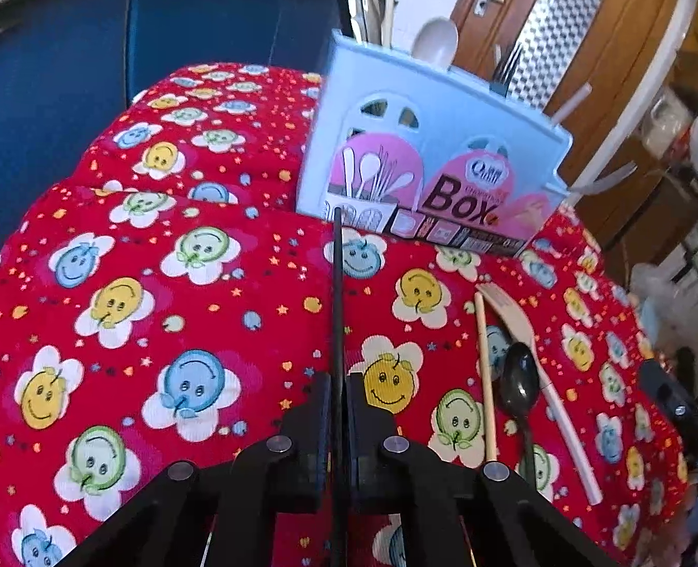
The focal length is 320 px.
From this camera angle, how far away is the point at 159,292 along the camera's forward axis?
0.132 meters

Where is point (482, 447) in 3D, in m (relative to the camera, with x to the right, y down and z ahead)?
(0.064, 0.077, 0.128)

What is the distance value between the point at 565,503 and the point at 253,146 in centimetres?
32.0

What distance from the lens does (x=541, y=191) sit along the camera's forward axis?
18.4 centimetres

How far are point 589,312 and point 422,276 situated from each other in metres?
0.176

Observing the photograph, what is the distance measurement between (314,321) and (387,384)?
0.045 metres

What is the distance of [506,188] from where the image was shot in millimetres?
180

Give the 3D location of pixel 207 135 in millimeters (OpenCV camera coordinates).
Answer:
(-112, -121, 219)

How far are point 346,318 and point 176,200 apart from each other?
5.02 inches

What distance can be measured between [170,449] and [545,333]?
226 millimetres

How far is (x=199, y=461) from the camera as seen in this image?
96 millimetres

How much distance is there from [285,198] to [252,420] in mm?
158

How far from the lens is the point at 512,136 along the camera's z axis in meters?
0.150

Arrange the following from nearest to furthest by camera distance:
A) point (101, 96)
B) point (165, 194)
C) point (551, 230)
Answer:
point (165, 194)
point (551, 230)
point (101, 96)

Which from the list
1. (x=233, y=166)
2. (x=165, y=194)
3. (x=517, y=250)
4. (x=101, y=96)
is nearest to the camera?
(x=165, y=194)

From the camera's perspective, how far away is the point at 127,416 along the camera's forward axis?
95 mm

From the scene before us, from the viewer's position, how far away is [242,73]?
0.337 metres

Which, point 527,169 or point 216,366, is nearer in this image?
point 216,366

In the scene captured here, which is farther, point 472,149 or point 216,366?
point 472,149

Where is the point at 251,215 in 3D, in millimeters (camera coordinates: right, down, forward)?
(-57, -40, 179)

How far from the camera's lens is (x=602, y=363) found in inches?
7.42

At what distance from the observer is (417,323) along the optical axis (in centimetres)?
16.4

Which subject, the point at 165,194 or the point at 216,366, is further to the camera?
the point at 165,194
